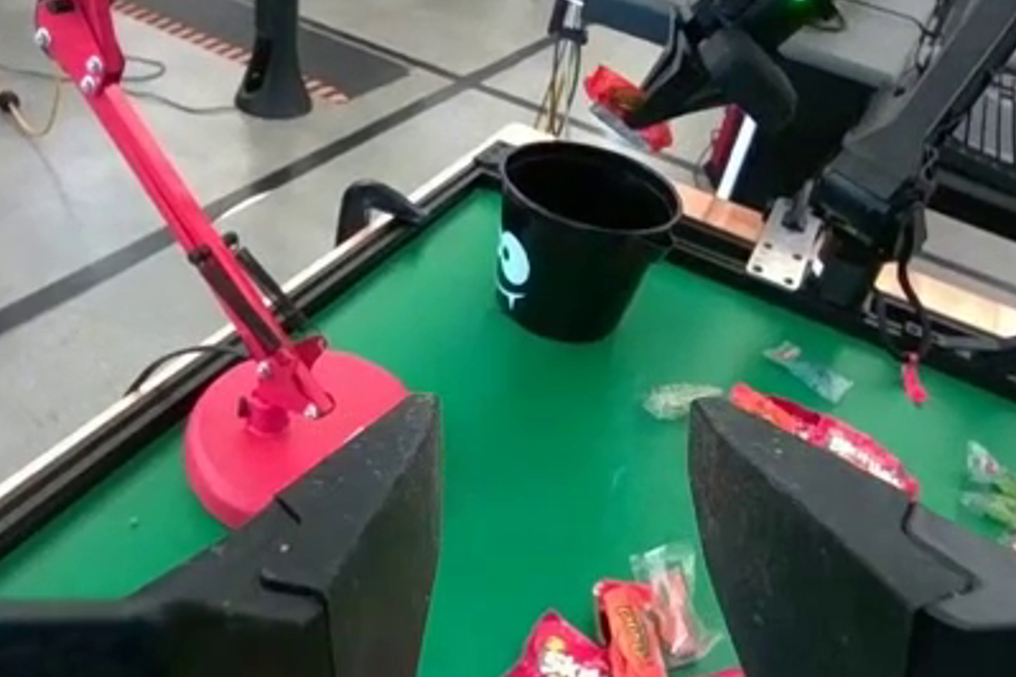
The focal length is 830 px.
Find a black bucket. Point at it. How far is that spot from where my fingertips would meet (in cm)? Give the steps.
Where the fingertips would meet: at (570, 432), depth ≈ 11.0 cm
Black bucket: at (574, 291), depth ≈ 63.4 cm
Forward = object depth − fingertip depth = 63.4 − 11.0 = 52.4 cm
Right of the fingertips ≈ 5.1 cm
Down from the fingertips ≈ -1.7 cm
Straight-line distance = √(forward² + right² + down²) = √(52.4² + 5.1² + (-1.7)²) = 52.7 cm
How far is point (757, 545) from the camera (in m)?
0.084
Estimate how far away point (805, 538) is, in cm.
7.4
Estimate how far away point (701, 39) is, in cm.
54.8
